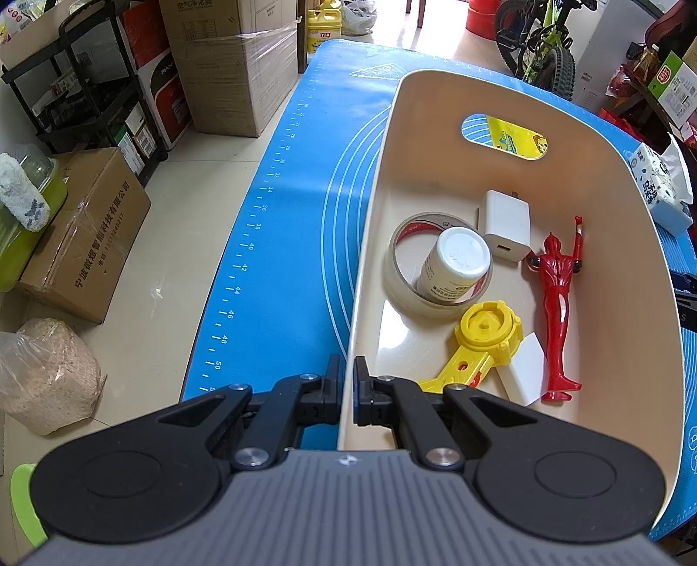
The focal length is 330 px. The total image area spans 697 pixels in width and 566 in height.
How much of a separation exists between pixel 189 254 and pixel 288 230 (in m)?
0.61

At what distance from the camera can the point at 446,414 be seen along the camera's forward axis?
0.274ft

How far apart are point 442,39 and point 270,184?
1.87 m

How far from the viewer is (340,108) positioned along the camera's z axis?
0.34 m

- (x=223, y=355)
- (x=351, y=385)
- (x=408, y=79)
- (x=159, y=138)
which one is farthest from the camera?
(x=159, y=138)

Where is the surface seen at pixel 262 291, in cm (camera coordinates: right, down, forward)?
(-6.7, 0.4, 24.3)

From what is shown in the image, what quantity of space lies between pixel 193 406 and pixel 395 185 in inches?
10.00

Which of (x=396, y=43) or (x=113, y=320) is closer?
(x=113, y=320)

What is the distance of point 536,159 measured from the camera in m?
0.24

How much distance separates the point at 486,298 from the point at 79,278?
78.9cm

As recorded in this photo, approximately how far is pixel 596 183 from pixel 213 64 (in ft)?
3.04

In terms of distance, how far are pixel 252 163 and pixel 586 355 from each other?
0.95 metres

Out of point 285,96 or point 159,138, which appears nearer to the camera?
point 159,138

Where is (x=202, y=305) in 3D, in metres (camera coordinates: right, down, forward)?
(-0.344, 0.046, 0.707)

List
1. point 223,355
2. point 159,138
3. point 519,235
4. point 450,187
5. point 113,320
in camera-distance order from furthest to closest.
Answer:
point 159,138 → point 113,320 → point 450,187 → point 519,235 → point 223,355

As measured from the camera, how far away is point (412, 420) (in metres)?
0.07

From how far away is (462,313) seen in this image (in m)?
0.23

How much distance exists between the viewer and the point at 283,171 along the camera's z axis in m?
0.29

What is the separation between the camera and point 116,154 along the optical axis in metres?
0.61

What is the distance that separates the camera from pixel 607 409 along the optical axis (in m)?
0.18

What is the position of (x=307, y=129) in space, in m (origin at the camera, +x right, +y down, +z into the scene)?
(-0.046, -0.170, 0.321)

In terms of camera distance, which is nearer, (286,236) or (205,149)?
(286,236)

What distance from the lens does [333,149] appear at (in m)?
0.31
